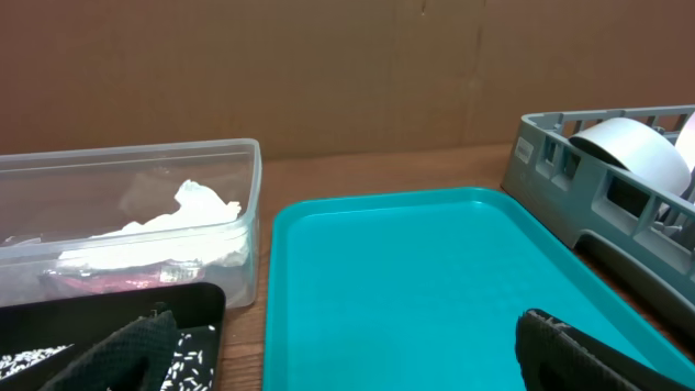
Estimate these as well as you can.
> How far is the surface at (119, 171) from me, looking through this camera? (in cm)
40.3 centimetres.
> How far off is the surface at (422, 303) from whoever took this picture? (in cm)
32.0 centimetres.
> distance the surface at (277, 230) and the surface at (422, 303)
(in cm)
17.9 centimetres.
